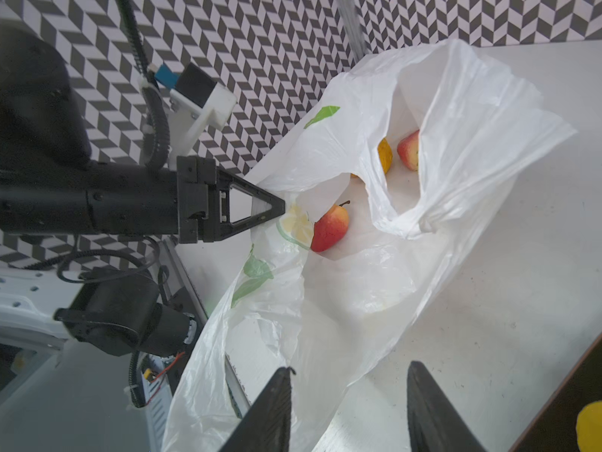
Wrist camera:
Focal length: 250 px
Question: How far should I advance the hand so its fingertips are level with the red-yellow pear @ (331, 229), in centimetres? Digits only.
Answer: 26.7

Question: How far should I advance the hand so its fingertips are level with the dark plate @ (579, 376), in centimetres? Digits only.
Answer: 6.7

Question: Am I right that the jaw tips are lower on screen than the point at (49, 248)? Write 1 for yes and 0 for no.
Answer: 1

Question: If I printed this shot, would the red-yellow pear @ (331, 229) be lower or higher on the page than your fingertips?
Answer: higher

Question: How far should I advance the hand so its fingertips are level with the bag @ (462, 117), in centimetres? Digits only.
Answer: 10.8

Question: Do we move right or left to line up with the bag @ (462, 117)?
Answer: right

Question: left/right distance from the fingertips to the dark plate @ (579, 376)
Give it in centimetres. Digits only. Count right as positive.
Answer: 19.3

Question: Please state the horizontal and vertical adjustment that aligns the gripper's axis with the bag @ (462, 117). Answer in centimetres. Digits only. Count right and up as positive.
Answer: [8.1, 7.6]

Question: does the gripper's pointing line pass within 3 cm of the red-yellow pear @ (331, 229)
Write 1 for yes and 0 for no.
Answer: 0

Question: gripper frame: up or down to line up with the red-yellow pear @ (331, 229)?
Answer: down

